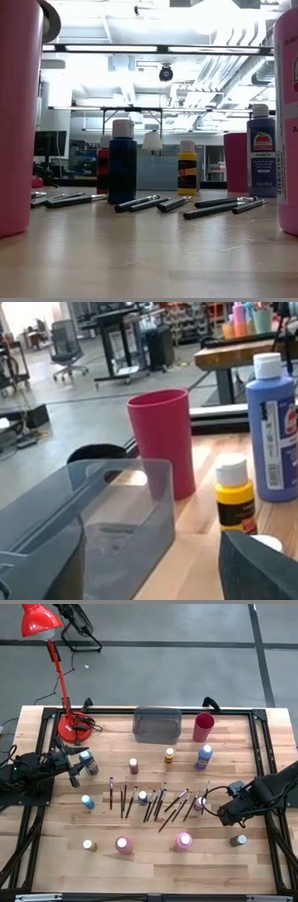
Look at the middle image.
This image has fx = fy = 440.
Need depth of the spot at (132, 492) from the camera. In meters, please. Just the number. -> 0.50
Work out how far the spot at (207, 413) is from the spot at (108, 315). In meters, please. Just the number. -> 4.70
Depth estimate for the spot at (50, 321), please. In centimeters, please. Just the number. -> 545
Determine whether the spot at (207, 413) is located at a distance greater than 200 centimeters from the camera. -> no
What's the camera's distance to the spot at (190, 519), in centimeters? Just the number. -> 51
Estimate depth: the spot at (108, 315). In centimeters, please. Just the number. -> 527
